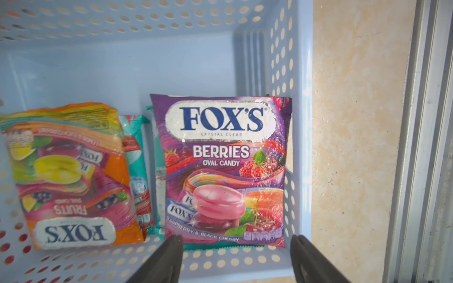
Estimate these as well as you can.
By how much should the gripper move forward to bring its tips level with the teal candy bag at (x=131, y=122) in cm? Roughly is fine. About 11 centimeters.
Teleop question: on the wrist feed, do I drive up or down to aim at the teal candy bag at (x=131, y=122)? Up.
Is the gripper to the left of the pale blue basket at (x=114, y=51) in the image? No.
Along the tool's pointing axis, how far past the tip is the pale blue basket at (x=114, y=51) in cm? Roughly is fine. About 15 centimeters.
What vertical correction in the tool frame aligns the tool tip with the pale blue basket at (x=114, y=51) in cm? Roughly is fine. Up by 10 centimeters.
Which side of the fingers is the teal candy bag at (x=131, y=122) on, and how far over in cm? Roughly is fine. Left by 11 centimeters.
